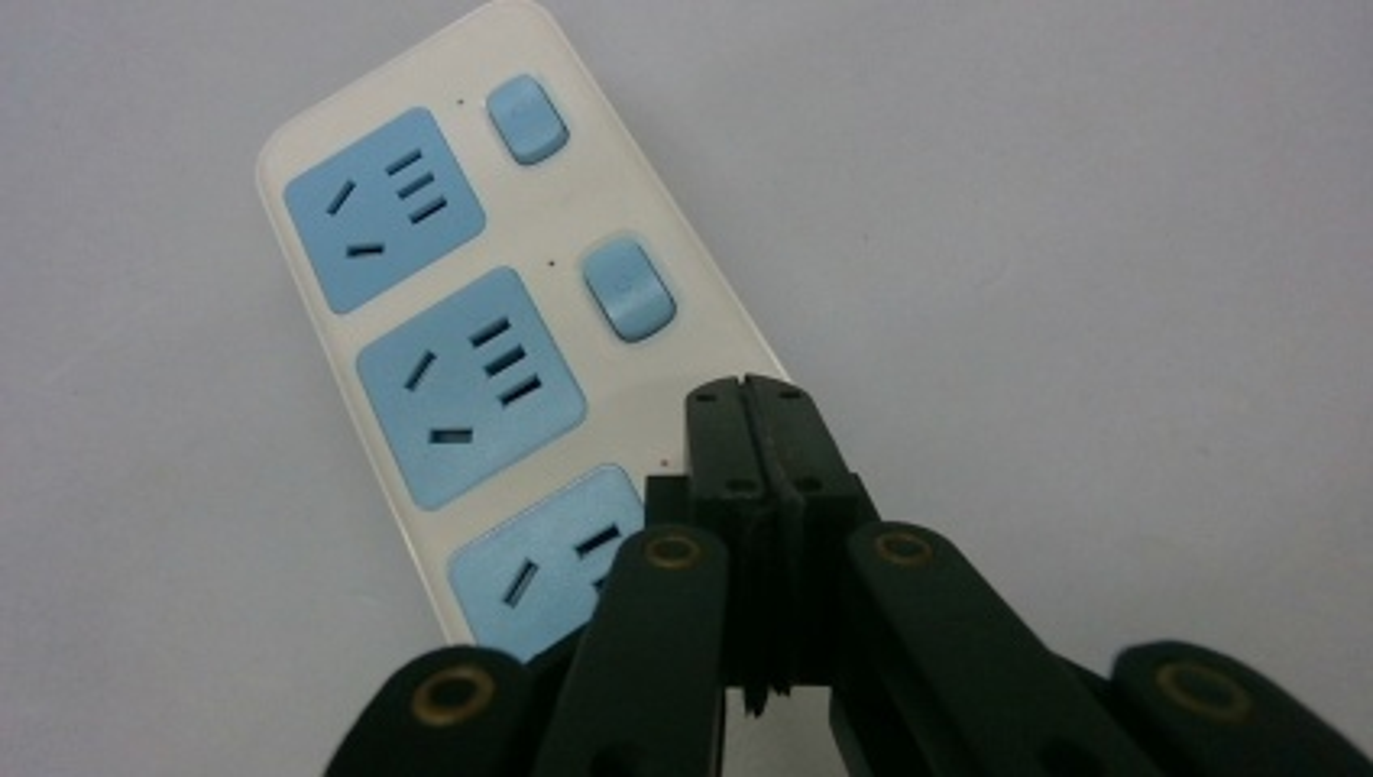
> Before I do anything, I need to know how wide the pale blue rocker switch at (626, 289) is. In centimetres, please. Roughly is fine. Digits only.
1
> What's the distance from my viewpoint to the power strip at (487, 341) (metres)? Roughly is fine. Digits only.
0.13
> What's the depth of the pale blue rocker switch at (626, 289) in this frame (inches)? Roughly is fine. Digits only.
5
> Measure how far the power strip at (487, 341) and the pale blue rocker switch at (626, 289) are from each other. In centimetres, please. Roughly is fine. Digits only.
3
